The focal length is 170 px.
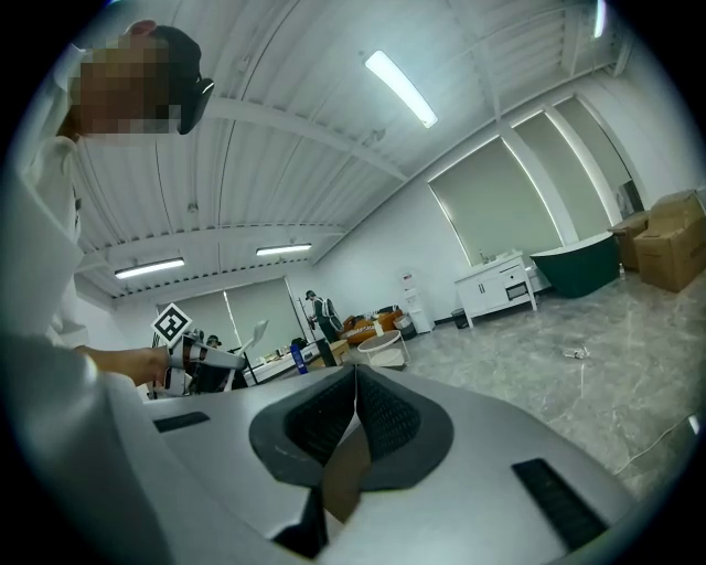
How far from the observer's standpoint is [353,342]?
3.957 metres

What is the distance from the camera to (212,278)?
3414 millimetres

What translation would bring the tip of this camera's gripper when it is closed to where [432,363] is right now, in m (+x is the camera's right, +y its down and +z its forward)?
(0.922, 0.900, 1.683)

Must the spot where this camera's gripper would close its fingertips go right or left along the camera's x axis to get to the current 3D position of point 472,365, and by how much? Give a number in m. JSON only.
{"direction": "right", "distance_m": 1.168}

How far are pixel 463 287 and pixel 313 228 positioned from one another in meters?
3.065

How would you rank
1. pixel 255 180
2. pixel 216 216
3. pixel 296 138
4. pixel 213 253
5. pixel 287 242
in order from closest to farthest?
pixel 296 138, pixel 255 180, pixel 216 216, pixel 213 253, pixel 287 242

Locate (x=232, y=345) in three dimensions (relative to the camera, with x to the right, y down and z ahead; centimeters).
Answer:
(-309.3, 153.4, 344.0)

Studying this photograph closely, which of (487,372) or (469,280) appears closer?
(487,372)

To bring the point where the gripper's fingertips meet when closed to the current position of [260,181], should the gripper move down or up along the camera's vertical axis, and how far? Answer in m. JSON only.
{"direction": "up", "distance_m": 1.398}

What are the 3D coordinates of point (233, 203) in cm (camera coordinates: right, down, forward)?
(-173.9, -113.8, 189.8)

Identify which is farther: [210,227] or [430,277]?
[430,277]

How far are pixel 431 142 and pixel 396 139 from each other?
0.740m

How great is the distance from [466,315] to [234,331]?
4.999 meters

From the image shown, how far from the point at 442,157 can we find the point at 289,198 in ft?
9.168

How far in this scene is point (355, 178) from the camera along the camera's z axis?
2.502 m

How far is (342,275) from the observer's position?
462.0 centimetres

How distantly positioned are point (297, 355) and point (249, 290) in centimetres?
404.5

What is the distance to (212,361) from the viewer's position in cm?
23.5

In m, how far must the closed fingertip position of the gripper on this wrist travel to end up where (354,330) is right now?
4.049

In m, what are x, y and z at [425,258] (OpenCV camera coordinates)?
(1.311, -0.488, 3.036)

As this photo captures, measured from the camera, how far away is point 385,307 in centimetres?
385.8

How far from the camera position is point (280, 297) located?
465.4 cm

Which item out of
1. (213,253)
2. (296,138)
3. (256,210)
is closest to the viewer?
(296,138)

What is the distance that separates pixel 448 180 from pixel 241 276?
520.7 cm

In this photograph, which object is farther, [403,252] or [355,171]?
[403,252]

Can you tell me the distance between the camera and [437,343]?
89.74 inches

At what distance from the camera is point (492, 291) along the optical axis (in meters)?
1.925
